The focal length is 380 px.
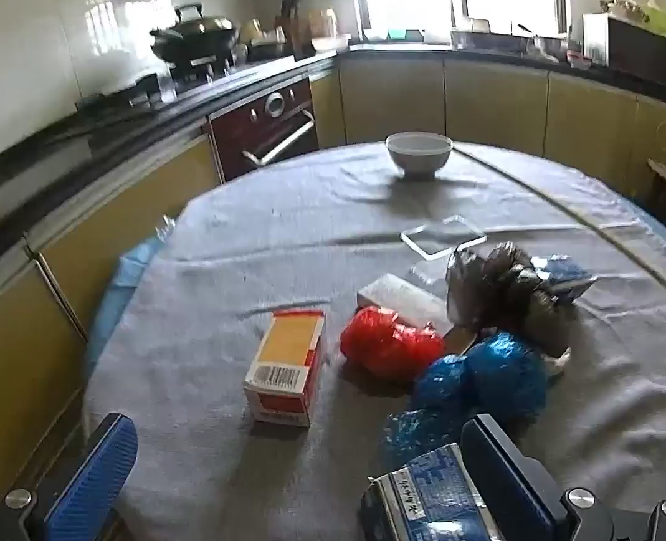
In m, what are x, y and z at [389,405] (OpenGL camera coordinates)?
(0.046, -0.105, -0.285)

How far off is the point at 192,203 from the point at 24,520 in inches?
24.73

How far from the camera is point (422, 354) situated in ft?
0.915

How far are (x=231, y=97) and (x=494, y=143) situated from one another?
111.0 cm

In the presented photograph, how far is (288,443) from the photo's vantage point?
26.3 centimetres

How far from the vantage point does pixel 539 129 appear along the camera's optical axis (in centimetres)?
131.2

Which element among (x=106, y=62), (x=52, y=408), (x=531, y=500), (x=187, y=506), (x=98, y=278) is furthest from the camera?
(x=106, y=62)

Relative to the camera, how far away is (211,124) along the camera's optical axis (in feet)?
2.209

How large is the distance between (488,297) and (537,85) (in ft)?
4.562

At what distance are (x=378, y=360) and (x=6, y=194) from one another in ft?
1.779

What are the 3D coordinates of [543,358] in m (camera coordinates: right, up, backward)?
(0.161, -0.062, -0.253)

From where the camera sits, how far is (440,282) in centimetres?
40.4

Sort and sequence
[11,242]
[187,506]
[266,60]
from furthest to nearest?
[266,60], [11,242], [187,506]

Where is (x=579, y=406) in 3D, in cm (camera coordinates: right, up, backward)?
(20.9, -10.6, -25.7)

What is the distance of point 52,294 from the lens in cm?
37.8

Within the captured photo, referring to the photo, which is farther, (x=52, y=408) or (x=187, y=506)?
(x=52, y=408)

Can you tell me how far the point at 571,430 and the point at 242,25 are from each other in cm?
195.3

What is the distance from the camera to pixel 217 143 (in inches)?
27.50

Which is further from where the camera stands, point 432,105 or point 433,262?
point 432,105

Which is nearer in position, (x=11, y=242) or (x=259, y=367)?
(x=259, y=367)

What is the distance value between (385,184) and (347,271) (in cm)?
24.7

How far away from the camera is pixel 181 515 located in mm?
213

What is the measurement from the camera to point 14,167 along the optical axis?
59.9cm
